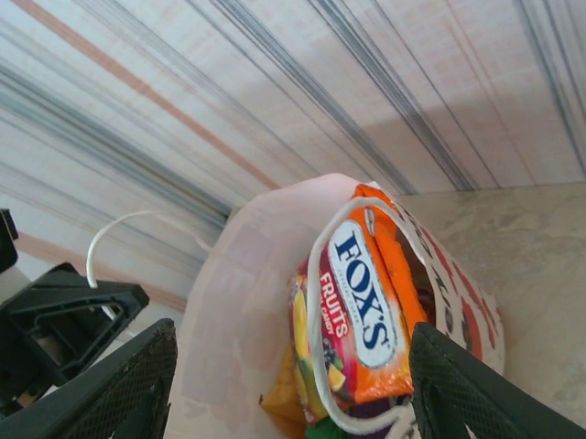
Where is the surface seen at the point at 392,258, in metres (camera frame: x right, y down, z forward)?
(0.061, 0.025, 0.216)

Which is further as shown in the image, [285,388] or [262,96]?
[262,96]

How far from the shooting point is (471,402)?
6.7cm

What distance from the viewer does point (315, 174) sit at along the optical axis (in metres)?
0.60

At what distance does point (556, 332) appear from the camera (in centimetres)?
33.5

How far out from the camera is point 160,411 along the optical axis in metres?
0.09

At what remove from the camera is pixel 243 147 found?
0.61 meters

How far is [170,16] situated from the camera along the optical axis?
38.5cm

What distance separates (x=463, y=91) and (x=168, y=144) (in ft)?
1.81

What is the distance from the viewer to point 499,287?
1.276ft

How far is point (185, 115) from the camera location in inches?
22.84

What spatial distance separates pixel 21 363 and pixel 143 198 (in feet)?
2.17

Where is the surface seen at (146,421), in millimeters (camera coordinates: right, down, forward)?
(-33, 47, 82)

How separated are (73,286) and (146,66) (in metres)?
0.36

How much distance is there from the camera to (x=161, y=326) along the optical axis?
8.9 cm

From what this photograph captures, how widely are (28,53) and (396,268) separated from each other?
2.197 feet

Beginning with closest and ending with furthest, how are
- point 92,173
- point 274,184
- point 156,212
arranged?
1. point 274,184
2. point 92,173
3. point 156,212

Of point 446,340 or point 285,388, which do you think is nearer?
point 446,340

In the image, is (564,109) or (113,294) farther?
(564,109)

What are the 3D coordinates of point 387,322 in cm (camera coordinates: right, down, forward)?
(5.7, 6.2, 21.0)

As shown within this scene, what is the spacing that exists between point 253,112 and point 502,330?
1.293ft

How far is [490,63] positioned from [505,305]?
0.24 m

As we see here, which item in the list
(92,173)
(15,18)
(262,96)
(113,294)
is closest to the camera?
(113,294)
